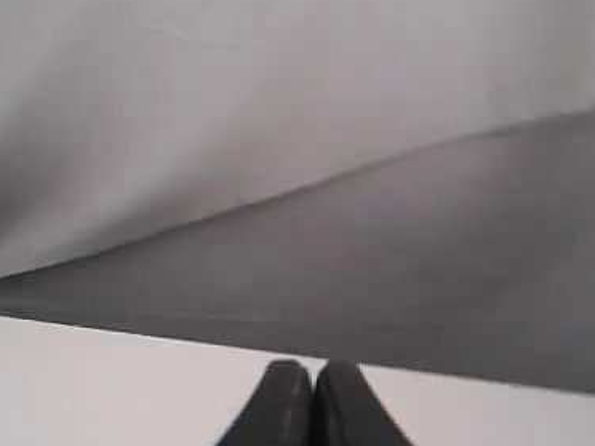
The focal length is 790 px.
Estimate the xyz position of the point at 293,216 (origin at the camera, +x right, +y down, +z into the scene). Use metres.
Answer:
(-0.004, -0.007, 0.885)

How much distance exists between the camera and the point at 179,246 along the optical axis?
3.099ft

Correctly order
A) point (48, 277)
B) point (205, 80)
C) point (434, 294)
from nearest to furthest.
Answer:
point (205, 80) < point (434, 294) < point (48, 277)

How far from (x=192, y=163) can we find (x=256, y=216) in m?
0.093

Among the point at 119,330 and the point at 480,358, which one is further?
the point at 119,330

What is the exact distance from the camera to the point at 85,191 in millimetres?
924

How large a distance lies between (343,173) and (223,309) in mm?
255

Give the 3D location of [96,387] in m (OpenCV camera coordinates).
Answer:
(-0.174, 0.143, 0.684)

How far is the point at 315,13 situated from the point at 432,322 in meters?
0.381

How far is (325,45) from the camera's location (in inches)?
30.17

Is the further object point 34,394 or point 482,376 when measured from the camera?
point 482,376

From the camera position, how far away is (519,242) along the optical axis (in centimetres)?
83.3

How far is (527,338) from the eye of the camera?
0.892 metres

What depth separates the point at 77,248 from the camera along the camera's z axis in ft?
3.186

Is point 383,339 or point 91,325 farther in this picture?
point 91,325

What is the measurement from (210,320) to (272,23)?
1.304 ft

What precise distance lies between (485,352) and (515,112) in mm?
304

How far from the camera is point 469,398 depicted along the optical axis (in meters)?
0.647

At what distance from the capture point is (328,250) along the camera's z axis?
0.897 meters

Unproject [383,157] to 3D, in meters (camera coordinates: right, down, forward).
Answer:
(0.089, -0.068, 0.817)

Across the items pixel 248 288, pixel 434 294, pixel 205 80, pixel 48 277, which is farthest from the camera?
pixel 48 277

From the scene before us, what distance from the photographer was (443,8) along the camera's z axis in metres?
0.719

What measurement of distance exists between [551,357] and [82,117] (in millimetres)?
589
